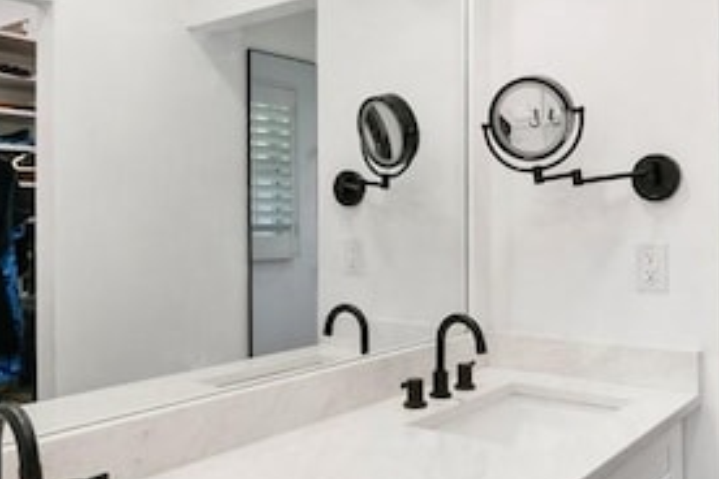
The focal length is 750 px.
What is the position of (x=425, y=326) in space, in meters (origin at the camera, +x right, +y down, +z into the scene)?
(0.19, 0.24, 2.02)

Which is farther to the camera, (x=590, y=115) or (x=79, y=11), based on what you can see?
(x=590, y=115)

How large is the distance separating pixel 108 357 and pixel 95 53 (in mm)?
550

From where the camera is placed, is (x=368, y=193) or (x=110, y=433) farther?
(x=368, y=193)

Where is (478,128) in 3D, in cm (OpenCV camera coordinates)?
(35, -32, 213)

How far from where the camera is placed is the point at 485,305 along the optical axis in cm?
213

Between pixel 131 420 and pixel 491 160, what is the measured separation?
4.10ft

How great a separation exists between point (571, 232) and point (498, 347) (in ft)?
1.30

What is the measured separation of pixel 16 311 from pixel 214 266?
1.28ft

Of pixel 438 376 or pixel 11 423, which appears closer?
pixel 11 423

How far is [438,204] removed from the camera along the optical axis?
2.08 metres

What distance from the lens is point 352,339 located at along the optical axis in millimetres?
1866

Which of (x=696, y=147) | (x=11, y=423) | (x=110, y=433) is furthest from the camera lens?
(x=696, y=147)

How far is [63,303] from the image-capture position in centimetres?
137

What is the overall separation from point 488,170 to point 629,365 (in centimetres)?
68

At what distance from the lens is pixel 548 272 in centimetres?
204

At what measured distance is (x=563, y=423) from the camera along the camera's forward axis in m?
1.79

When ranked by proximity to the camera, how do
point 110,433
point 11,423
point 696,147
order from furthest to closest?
1. point 696,147
2. point 110,433
3. point 11,423

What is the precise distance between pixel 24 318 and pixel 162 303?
0.82 ft

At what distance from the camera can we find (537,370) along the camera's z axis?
2.04 metres

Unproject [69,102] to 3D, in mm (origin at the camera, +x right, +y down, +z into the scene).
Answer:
(-498, -239, 1371)

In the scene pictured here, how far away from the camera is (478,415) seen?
5.99 feet

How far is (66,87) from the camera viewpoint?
137 cm
